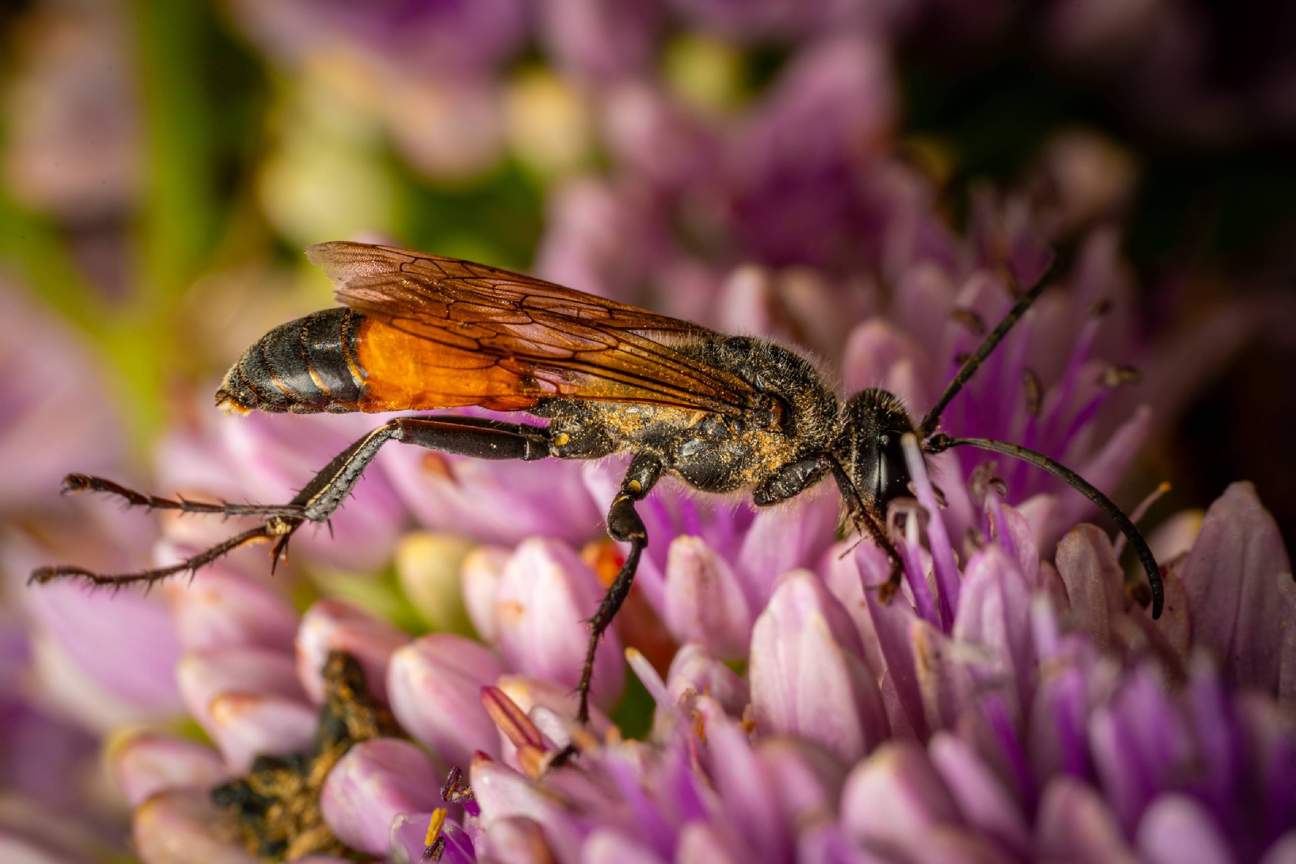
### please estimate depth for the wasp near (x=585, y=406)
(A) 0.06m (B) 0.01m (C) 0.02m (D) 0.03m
(A)

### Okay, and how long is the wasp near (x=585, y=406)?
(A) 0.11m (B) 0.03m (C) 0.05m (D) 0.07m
(B)

